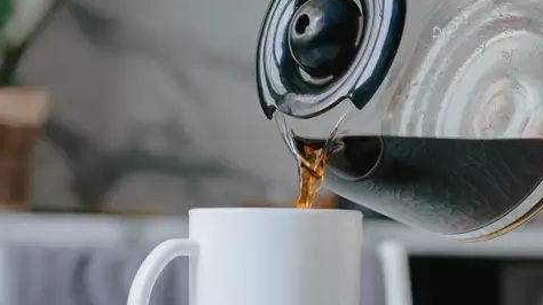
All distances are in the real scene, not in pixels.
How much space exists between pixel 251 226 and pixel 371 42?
0.11 meters

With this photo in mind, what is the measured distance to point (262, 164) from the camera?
2.37 meters

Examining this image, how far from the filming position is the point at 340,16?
0.59 m

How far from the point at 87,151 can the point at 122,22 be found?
0.85 feet

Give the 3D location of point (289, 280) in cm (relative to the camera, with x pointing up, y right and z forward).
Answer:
(-6, 1, 59)

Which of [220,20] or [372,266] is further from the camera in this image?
[220,20]

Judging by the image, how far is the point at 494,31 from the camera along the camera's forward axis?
0.64 metres

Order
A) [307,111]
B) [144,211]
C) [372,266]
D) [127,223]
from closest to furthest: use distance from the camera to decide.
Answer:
[307,111] < [372,266] < [127,223] < [144,211]

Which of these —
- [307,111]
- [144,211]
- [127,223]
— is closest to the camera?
[307,111]

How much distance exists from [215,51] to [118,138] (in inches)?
10.1

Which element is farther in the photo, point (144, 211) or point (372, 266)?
point (144, 211)

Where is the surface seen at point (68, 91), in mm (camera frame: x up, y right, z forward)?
(117, -388, 2328)

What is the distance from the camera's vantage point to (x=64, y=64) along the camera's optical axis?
91.8 inches

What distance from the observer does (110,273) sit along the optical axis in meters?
1.34

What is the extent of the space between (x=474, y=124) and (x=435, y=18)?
6cm

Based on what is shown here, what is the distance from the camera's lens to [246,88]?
7.84 feet

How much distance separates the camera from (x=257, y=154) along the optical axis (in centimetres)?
237

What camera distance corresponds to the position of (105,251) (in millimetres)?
1378

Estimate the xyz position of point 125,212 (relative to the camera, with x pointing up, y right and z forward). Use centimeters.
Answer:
(-11, -27, 229)

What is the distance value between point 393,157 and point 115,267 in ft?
2.53

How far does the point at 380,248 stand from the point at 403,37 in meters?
0.67

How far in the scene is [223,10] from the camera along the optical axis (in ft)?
7.84

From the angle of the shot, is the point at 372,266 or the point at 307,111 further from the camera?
the point at 372,266
